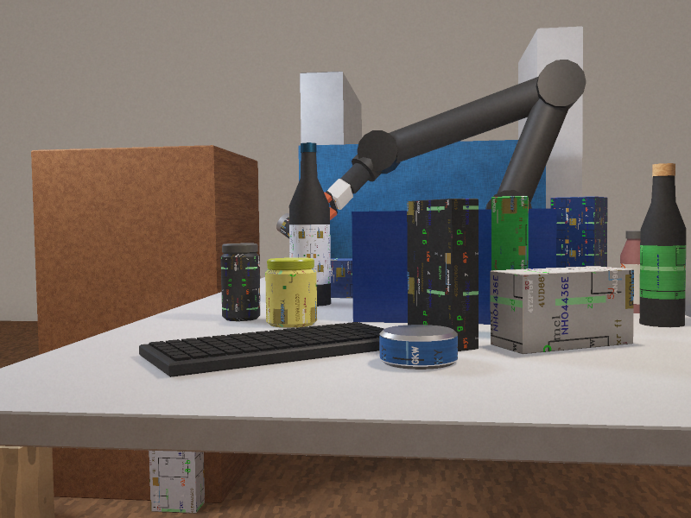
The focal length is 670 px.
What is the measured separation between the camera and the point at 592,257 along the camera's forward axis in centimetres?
109.7

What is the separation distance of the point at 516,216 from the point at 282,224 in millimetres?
930

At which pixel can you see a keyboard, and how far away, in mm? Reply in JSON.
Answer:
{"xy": [260, 348], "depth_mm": 740}

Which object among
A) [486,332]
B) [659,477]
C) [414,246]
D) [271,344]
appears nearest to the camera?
[271,344]

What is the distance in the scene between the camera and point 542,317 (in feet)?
2.56

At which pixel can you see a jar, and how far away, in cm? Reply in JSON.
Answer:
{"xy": [240, 282], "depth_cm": 105.2}

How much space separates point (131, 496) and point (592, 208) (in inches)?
66.02

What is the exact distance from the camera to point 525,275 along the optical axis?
769 millimetres

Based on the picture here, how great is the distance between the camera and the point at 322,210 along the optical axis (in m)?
1.24

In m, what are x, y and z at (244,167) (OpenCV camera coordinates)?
(-0.349, -0.319, 2.339)

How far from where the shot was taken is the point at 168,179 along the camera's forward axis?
2.02m

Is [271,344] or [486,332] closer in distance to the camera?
[271,344]

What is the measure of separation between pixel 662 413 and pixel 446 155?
1962 mm

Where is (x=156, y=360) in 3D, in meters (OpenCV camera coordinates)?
(-0.201, 0.108, 0.719)

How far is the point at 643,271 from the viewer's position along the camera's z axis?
3.179ft

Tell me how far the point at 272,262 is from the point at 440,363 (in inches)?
14.61

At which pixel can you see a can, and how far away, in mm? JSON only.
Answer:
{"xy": [418, 346], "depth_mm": 696}

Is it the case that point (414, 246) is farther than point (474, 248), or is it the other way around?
point (414, 246)

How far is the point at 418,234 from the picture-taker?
33.23 inches

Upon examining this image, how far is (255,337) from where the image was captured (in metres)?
0.81
